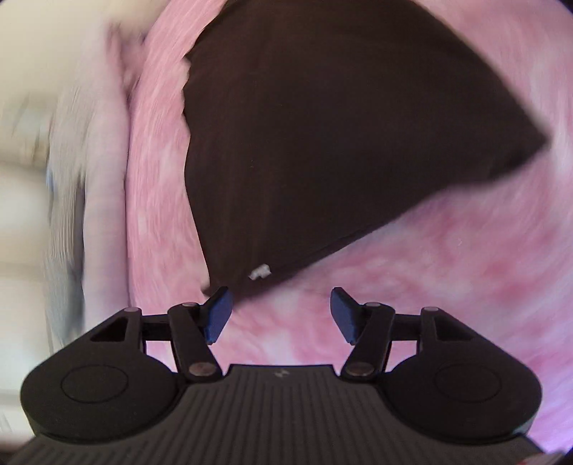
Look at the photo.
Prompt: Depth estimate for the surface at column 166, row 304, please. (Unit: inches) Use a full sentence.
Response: The surface at column 166, row 304 is at a depth of 15.9 in.

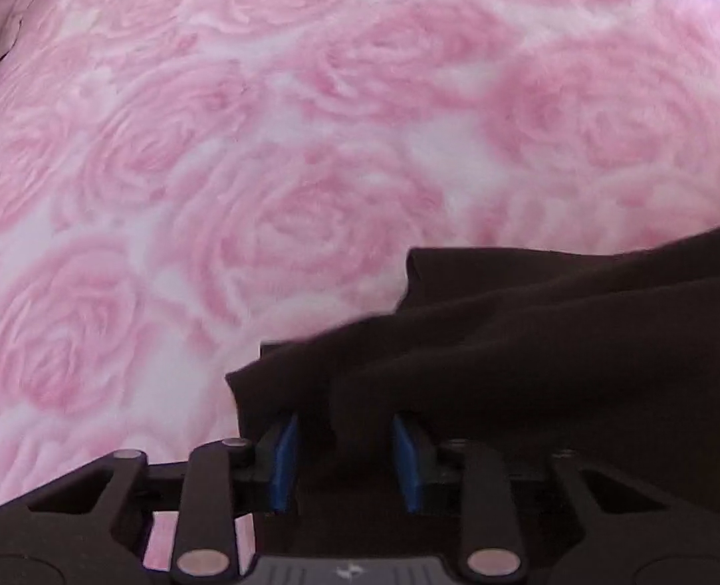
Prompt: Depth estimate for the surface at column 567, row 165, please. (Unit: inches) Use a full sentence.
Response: The surface at column 567, row 165 is at a depth of 8.1 in.

